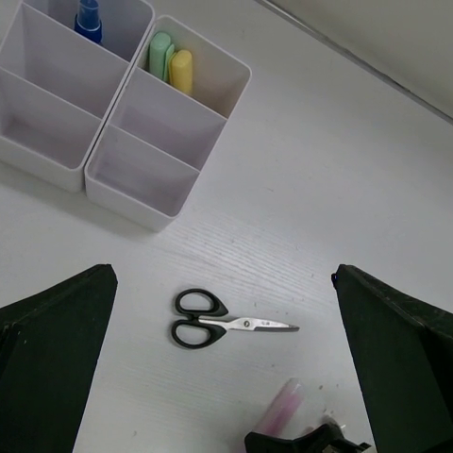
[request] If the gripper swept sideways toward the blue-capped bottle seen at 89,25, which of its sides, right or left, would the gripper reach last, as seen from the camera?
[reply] Left.
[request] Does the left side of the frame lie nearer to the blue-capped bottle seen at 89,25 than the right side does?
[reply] Yes.
